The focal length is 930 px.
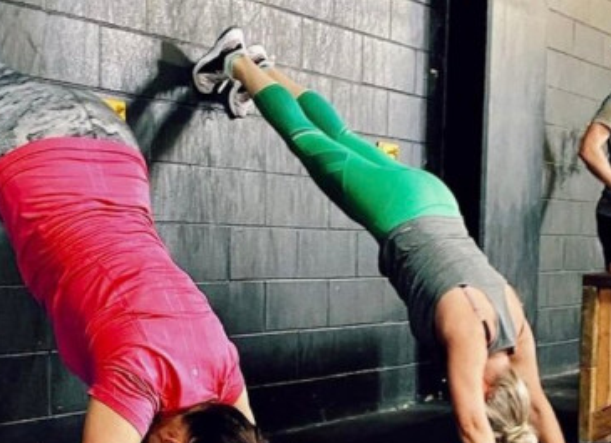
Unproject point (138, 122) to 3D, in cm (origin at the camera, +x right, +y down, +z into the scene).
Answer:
(-56, -33, 309)

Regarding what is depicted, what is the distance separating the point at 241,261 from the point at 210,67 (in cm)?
73

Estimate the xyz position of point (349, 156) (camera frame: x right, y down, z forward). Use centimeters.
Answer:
(14, -20, 295)

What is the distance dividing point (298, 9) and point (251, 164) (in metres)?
0.67

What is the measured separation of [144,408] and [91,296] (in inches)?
12.7

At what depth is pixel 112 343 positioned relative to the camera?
178 centimetres

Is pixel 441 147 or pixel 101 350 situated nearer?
pixel 101 350

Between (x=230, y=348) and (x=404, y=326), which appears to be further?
(x=404, y=326)

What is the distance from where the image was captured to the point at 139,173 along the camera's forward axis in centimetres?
231

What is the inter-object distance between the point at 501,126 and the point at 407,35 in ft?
2.20

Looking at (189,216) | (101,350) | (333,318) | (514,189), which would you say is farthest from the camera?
(514,189)

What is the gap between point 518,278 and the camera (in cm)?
475

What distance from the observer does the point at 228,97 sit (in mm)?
3338

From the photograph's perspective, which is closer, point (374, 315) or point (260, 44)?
point (260, 44)

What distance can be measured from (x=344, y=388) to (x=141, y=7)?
72.0 inches

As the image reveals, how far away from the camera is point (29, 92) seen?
224cm

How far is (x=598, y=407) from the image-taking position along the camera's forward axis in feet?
11.7

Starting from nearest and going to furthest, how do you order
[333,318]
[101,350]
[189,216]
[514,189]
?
[101,350]
[189,216]
[333,318]
[514,189]

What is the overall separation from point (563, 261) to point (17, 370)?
3.61m

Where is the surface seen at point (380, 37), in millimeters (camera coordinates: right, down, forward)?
(330, -808, 4168)

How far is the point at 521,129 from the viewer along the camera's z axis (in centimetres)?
477

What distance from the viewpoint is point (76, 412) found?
2.94 meters

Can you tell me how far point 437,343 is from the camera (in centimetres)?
266
